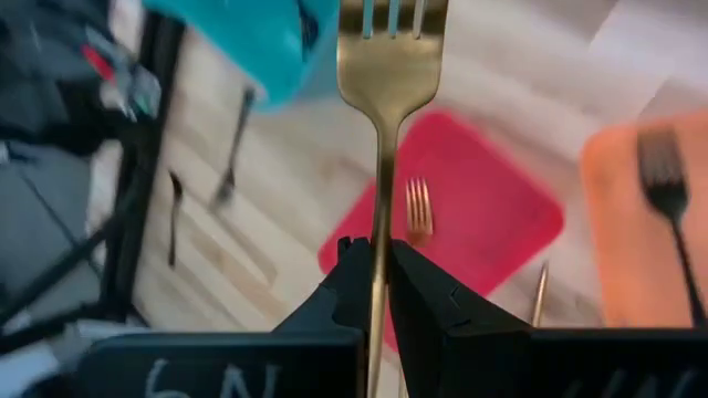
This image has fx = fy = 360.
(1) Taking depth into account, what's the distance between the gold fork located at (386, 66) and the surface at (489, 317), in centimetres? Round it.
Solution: approximately 7 centimetres
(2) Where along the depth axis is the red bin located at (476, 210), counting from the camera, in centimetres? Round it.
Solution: approximately 32 centimetres
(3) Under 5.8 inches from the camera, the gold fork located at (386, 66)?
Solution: yes
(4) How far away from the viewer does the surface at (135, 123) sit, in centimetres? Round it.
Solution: approximately 51 centimetres
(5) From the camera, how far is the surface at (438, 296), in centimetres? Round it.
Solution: approximately 7 centimetres
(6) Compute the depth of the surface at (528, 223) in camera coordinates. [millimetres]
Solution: approximately 298 millimetres
